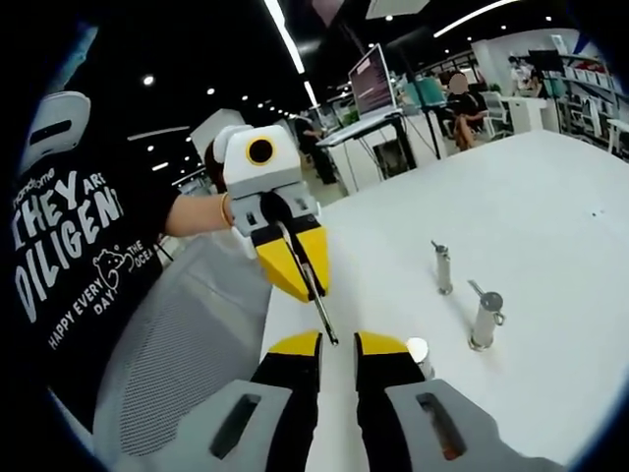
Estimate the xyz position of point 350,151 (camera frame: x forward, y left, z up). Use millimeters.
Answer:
(1921, -226, 874)

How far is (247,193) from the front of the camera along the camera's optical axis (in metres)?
0.19

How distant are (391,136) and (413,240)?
1.84 m

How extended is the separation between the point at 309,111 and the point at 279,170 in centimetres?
484.4

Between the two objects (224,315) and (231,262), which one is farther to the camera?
(231,262)

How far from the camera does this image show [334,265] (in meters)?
0.35

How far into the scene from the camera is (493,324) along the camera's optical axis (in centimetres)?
11.2

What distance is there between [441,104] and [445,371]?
188.8 cm

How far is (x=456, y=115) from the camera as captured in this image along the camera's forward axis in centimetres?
160.4

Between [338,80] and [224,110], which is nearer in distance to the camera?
[224,110]

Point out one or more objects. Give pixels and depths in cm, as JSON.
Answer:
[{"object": "thin dark cotter pin", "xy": [316, 295], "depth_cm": 11.3}]

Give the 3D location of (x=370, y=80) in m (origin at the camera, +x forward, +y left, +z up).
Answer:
(0.569, -0.152, 0.571)

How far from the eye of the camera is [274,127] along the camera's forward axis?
167mm

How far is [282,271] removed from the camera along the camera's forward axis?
4.59 inches

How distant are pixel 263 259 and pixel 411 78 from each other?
1952 millimetres

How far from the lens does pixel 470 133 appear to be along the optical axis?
1.56 m

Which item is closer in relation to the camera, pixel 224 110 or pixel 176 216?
pixel 176 216

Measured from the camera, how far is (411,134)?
69.96 inches
